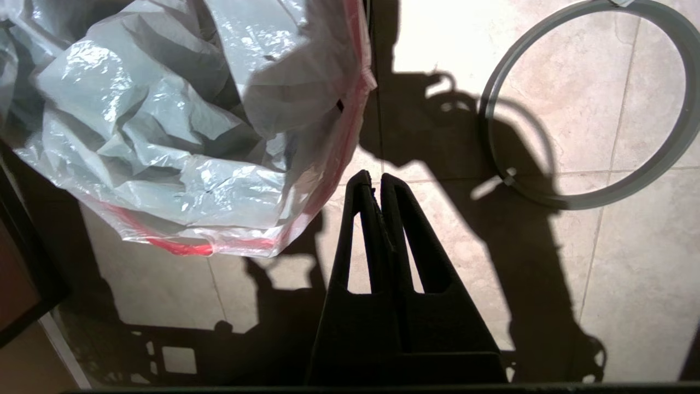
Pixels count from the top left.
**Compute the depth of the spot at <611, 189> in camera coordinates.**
About 478 millimetres.

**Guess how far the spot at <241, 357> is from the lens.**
About 677 millimetres.

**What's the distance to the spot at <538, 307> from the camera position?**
About 562 millimetres.

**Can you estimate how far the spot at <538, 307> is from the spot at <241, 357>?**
About 541 millimetres.

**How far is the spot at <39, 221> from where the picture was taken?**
About 596 millimetres.

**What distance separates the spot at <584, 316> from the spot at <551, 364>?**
About 112 millimetres.

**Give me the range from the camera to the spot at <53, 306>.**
About 630 millimetres.

